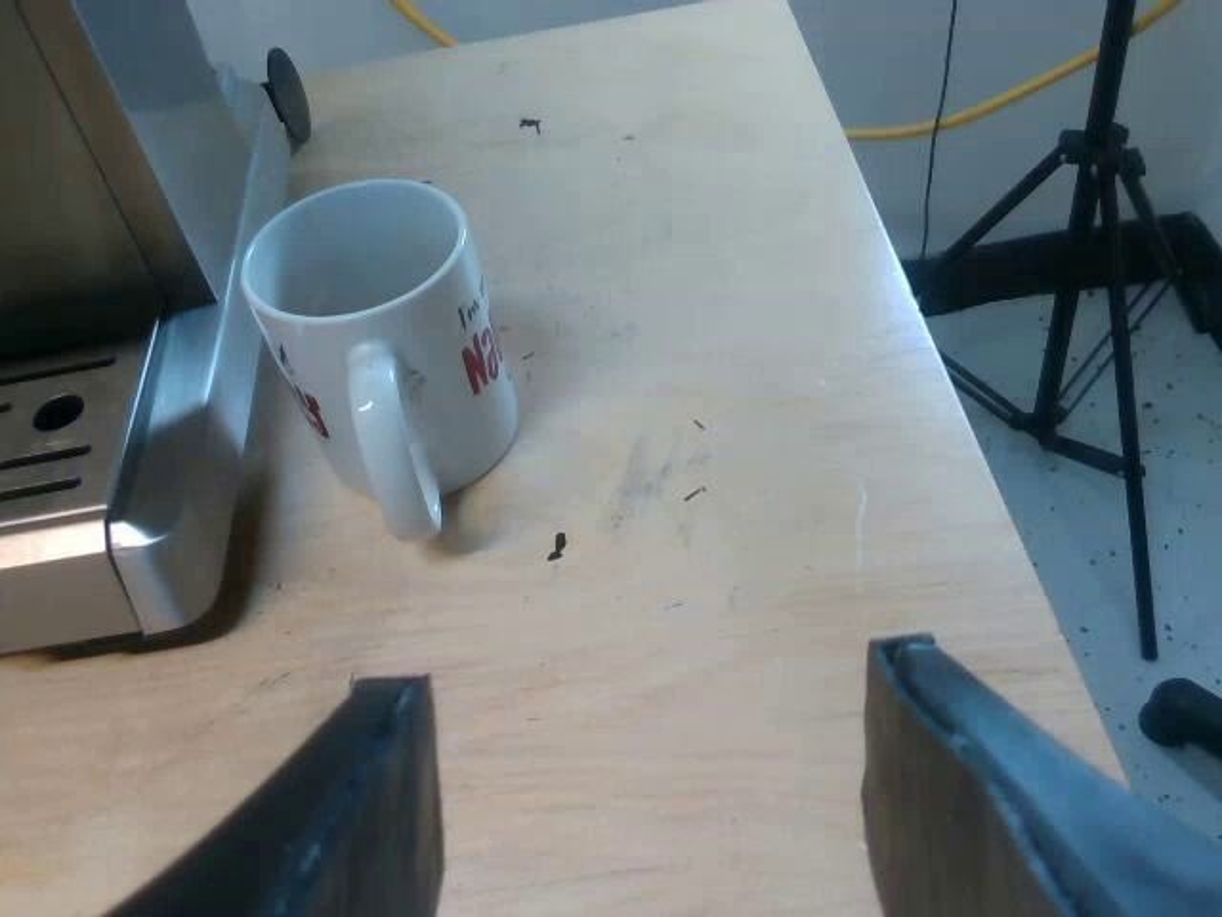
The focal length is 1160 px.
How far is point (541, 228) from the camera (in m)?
0.573
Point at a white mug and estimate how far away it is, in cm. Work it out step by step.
Position in the image: (363, 281)
Endpoints: (324, 189), (462, 485)
Size in the image = √((462 - 324)² + (485 - 189)²) = 327 px
Actual size ≈ 12.3 cm
Depth = focal length × actual size / size in the image = 1160 × 12.3 / 327 = 43.6 cm
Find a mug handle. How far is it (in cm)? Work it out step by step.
Position in the image: (401, 476)
Endpoints: (360, 344), (419, 537)
Size in the image = √((419 - 360)² + (537 - 344)²) = 202 px
Actual size ≈ 7.0 cm
Depth = focal length × actual size / size in the image = 1160 × 7.0 / 202 = 40.2 cm
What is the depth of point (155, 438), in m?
0.421
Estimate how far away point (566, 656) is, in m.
0.403
